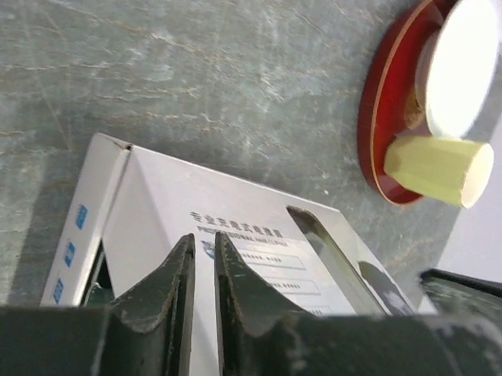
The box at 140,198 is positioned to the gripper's left.
